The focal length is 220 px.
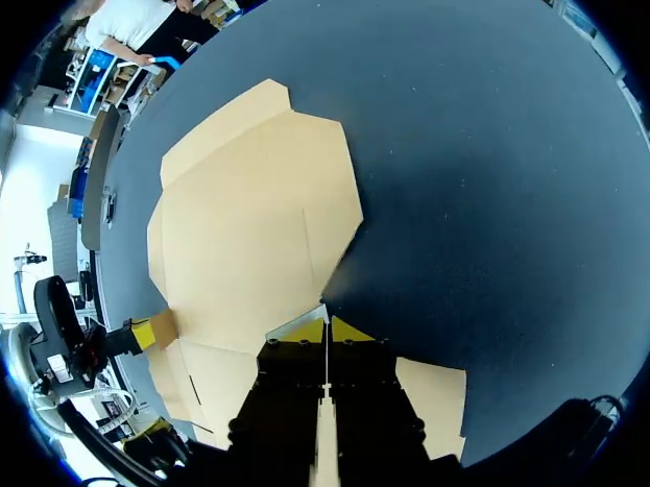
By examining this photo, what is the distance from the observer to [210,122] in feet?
0.588

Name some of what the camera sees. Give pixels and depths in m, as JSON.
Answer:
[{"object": "box", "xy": [254, 221], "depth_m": 0.150}]

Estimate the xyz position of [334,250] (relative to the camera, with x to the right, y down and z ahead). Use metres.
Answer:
(0.005, 0.004, 0.127)

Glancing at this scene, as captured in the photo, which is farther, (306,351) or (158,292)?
(158,292)

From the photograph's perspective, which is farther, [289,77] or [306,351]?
[289,77]

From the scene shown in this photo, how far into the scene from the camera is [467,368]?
0.094 metres

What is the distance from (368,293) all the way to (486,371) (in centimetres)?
9.4

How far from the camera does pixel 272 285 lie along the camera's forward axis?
14.3 cm

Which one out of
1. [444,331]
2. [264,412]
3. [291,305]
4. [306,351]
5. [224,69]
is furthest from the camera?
[224,69]

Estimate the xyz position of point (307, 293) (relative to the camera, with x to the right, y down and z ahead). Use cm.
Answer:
(-1.1, 3.1, 13.3)

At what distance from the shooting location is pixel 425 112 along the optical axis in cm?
10.8

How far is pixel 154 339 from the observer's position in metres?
0.163

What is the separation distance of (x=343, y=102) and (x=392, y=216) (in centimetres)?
8.6

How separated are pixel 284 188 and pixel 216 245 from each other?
0.077m

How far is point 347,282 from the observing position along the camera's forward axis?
0.124 m

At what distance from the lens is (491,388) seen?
8.5 cm

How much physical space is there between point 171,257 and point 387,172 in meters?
0.223

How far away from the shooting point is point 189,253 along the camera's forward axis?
0.181m
